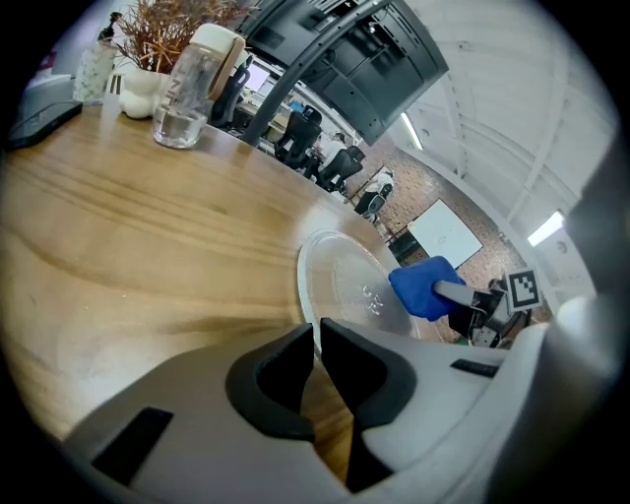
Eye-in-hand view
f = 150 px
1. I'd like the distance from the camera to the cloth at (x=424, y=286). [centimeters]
Its depth is about 23.7 centimeters.
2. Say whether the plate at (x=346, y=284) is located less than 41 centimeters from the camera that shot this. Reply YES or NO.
YES.
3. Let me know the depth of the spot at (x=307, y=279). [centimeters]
Close to 14.1 centimeters.
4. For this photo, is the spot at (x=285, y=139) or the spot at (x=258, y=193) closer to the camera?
That's the spot at (x=258, y=193).
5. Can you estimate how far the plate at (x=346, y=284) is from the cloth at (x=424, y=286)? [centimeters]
Roughly 17.5 centimeters.
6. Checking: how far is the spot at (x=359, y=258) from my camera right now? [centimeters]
I'd estimate 26.0 centimeters.
